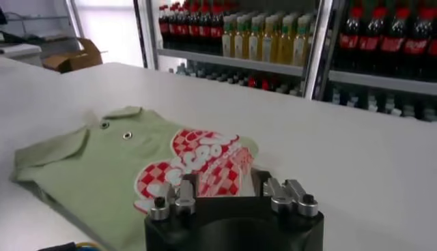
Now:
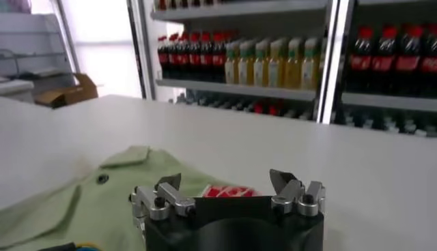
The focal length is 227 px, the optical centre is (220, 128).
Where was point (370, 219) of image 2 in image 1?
[282, 171]
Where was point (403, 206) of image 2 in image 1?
[309, 164]
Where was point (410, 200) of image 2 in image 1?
[315, 161]
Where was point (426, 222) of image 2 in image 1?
[318, 173]
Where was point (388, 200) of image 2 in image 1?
[300, 160]
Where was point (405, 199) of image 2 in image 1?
[313, 160]
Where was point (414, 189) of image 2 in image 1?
[323, 154]
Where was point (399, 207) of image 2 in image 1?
[306, 165]
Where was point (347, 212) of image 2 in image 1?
[268, 166]
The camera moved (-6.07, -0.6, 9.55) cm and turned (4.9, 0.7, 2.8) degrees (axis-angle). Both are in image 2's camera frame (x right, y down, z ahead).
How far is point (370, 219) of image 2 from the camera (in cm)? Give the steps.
Match in image 1: (282, 171)
Lens distortion: small
Corrected for the turn = (282, 171) rotated by (-4.9, -0.7, -2.8) degrees = (283, 188)
Disparity in x = 283 - 370 = -87 px
Pixels from centre = 283 - 220 = 63 px
Depth = (focal length * move right - pixels from centre * move ahead) / disparity = (227 * (-6.07) - 63 * 9.55) / (-87) = (-1377.89 - 601.65) / (-87) = -1979.54 / (-87) = 22.8 cm
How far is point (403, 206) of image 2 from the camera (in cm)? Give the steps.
Match in image 1: (309, 164)
Lens distortion: small
Corrected for the turn = (309, 164) rotated by (-4.9, -0.7, -2.8) degrees = (309, 180)
Disparity in x = 309 - 403 = -94 px
Pixels from centre = 309 - 220 = 89 px
Depth = (focal length * move right - pixels from centre * move ahead) / disparity = (227 * (-6.07) - 89 * 9.55) / (-94) = (-1377.89 - 849.95) / (-94) = -2227.84 / (-94) = 23.7 cm
